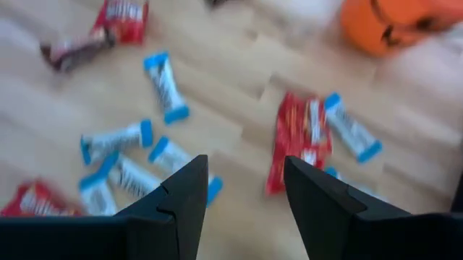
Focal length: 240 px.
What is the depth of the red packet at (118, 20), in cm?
34.1
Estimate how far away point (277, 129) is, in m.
0.302
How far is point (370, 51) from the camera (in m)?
0.330
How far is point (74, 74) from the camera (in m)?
0.313
